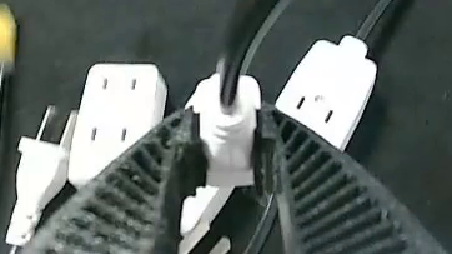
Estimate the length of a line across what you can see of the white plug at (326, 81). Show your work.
Real span ≈ 3.1 cm
Opposite edges: (298, 65), (366, 104)
Span in pixels = √((366 − 298)² + (104 − 65)²) = 78 px
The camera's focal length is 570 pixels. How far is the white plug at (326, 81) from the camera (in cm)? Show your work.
Distance from the camera = focal length × real span / span in pixels = 570 × 3.1 / 78 = 22.7 cm
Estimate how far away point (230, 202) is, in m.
0.218
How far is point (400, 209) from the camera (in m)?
0.095
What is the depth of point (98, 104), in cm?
22.6
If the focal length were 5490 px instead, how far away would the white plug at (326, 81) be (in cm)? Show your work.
Distance from the camera = focal length × real span / span in pixels = 5490 × 3.1 / 78 = 218.2 cm
